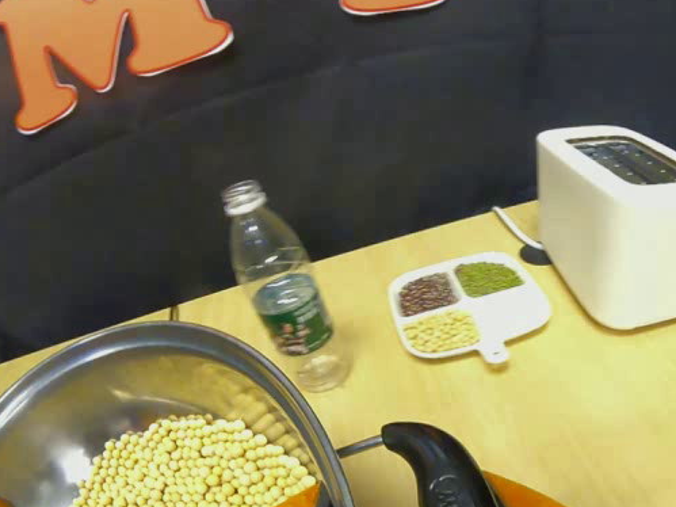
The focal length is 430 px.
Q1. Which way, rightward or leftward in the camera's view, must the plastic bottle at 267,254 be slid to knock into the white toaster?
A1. rightward

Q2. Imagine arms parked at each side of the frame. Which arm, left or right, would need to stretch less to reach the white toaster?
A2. right

